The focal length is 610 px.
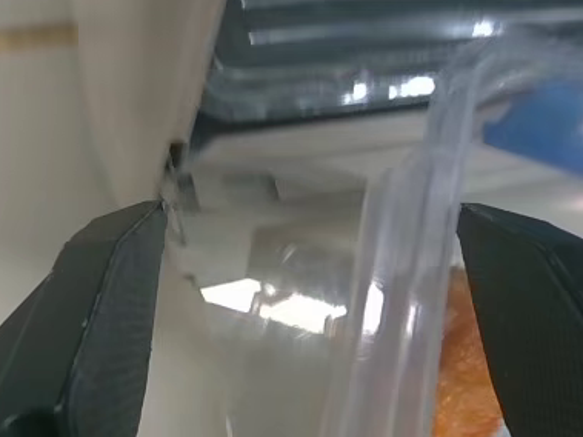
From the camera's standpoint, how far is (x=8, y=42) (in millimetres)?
201

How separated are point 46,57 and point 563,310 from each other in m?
0.185

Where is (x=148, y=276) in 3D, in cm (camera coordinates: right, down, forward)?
(-2.1, 0.8, 9.0)

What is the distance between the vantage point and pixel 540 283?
7.6 centimetres

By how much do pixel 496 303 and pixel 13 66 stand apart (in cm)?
17.6

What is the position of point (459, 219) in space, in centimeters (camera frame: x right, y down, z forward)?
(2.8, 0.0, 10.3)

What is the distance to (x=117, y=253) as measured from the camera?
7.8 cm

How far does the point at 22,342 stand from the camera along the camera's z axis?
6.5 centimetres

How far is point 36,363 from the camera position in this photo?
0.205ft

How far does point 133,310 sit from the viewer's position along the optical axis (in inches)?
3.19

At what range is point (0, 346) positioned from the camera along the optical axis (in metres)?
0.065

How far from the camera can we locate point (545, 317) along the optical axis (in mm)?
75

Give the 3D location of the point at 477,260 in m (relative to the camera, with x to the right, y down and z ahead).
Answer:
(0.029, 0.007, 0.097)

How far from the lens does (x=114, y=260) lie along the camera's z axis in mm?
76
